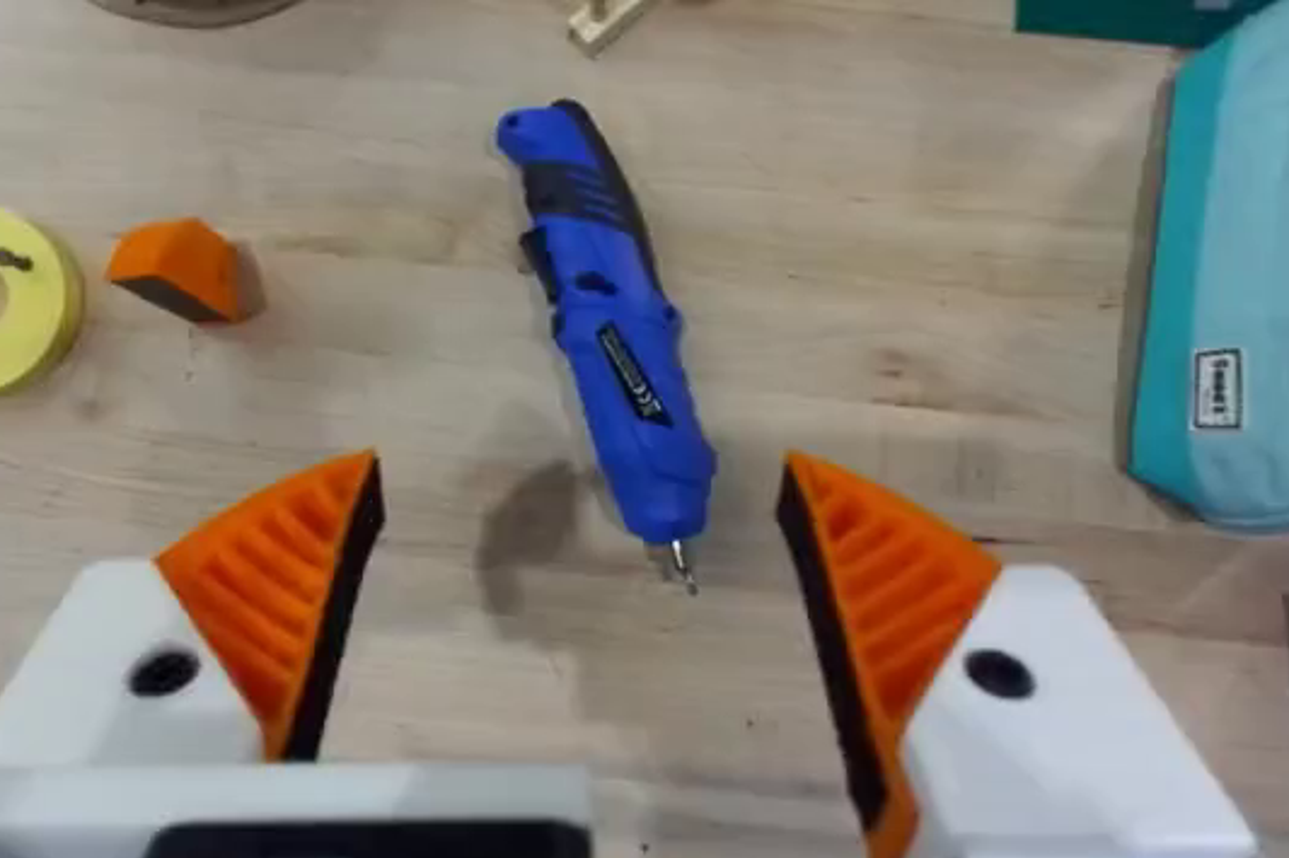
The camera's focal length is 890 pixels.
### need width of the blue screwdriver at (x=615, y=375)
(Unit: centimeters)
5.3 cm.

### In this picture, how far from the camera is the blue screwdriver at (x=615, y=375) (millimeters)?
371 mm.

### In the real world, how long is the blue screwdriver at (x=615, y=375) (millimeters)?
199 mm.

